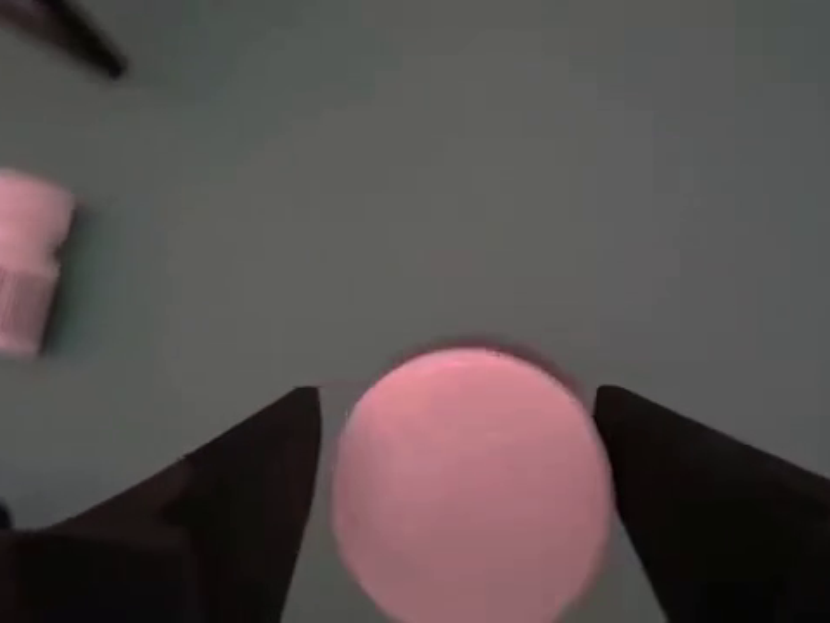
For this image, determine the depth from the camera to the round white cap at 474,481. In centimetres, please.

10.2

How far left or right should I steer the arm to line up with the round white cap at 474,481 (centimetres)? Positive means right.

0.2

